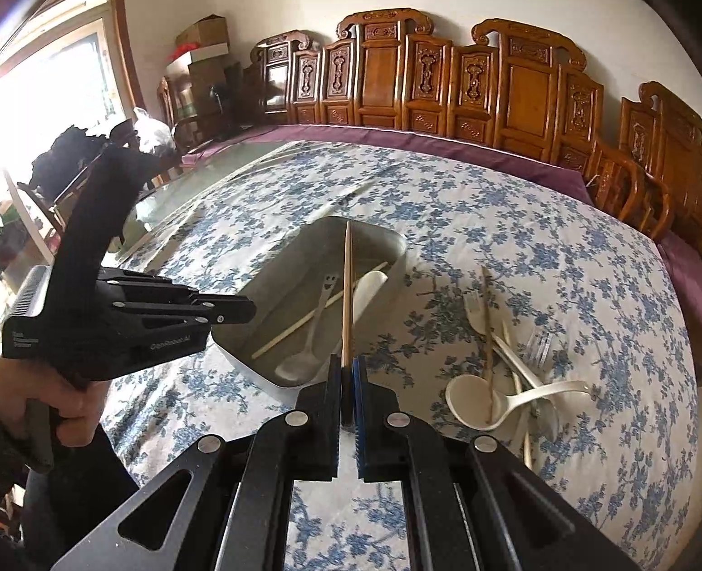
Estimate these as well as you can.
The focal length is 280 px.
From the lens, the spot at (232, 414) is about 227 millimeters away.
From the camera's viewpoint, the closer of the spot at (450, 133) and the spot at (189, 205) is the spot at (189, 205).
Looking at the spot at (256, 427) and the spot at (319, 404), what sits nearer the lens is the spot at (319, 404).
The difference in camera distance, the spot at (538, 315) minus the spot at (347, 509), is 110 millimeters.
